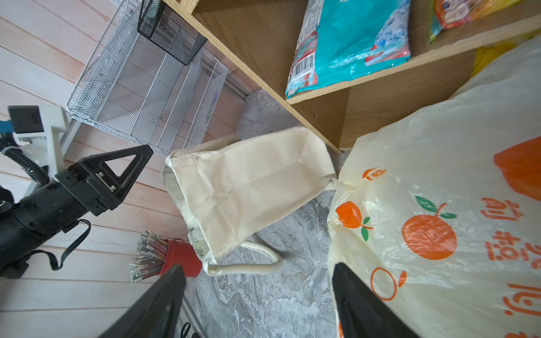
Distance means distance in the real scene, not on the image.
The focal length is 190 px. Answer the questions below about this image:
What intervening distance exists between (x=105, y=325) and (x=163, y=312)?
0.752 metres

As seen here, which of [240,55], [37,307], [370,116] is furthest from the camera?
[37,307]

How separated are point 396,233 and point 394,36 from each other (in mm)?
195

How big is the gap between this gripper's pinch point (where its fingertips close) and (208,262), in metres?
0.169

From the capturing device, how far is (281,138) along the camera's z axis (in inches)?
12.01

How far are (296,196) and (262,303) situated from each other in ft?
0.778

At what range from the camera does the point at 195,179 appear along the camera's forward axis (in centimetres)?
23.1

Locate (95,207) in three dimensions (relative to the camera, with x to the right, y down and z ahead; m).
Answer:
(-0.207, 0.050, 0.242)

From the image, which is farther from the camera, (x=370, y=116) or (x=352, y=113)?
(x=352, y=113)

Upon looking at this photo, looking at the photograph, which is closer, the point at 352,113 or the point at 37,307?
the point at 352,113

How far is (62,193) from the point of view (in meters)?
0.234

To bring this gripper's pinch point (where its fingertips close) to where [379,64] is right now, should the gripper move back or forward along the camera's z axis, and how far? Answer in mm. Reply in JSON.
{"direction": "forward", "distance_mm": 66}

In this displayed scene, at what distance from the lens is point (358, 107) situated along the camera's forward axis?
0.346 metres

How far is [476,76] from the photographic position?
158 millimetres

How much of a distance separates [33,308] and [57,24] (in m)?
0.681

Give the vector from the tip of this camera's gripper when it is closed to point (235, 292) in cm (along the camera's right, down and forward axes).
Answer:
(-4.9, 22.8, 34.8)

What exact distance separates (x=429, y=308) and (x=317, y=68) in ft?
0.829

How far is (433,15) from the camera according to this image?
13.4cm

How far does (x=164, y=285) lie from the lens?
0.251ft

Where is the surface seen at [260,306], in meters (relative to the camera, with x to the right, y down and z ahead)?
(0.007, 0.264, 0.378)

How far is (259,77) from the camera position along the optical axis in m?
0.232

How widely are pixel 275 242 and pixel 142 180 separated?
0.471 meters

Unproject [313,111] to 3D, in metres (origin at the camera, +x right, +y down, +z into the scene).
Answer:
(0.088, -0.081, 0.298)

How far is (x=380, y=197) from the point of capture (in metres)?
0.236

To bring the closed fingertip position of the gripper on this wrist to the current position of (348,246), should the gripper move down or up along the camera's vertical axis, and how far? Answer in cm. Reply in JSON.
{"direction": "down", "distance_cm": 5.0}

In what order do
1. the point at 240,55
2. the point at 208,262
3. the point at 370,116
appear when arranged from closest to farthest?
the point at 240,55 < the point at 208,262 < the point at 370,116

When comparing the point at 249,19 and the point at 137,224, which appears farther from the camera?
the point at 137,224
